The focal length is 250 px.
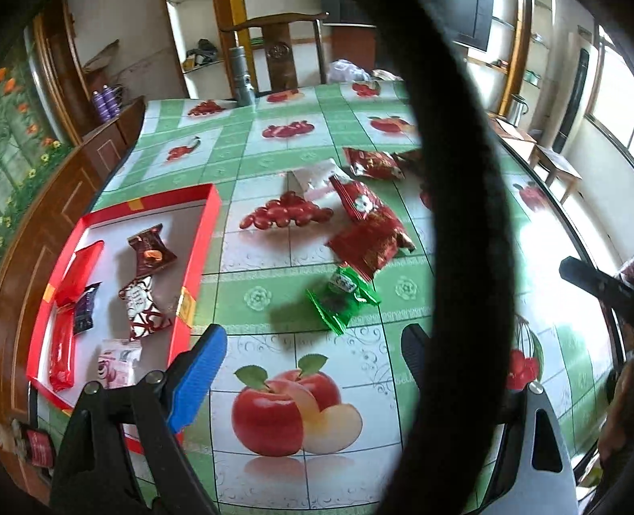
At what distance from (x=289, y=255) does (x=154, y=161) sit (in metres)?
0.360

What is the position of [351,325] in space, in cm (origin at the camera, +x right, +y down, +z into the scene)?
(2.6, 5.2, 18.2)

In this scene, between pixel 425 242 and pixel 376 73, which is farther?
pixel 376 73

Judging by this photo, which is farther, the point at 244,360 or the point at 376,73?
the point at 376,73

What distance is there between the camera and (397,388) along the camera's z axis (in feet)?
0.494

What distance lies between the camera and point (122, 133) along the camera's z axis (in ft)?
3.037

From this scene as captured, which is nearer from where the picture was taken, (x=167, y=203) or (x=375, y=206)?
(x=375, y=206)

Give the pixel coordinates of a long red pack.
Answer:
(70, 302)

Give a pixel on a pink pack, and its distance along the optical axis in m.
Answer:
[117, 360], 0.137 m

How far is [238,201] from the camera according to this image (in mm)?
267

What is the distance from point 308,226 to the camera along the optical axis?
23.9 centimetres

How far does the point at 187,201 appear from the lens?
252mm

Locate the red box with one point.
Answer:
(203, 234)

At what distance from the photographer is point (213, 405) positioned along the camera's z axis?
5.75 inches

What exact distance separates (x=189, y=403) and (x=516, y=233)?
13.10 inches

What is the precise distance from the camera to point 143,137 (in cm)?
42.0

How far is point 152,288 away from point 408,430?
248 millimetres

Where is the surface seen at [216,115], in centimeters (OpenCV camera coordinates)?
(-22.5, -32.2, 45.9)

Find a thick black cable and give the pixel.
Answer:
(456, 238)

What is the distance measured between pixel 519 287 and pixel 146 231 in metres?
0.391

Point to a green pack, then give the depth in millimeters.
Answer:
[342,298], 173 millimeters

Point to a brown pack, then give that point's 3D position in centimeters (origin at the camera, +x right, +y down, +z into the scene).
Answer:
[151, 250], at (-16.3, -0.8, 20.4)

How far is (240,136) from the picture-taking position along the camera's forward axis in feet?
1.223
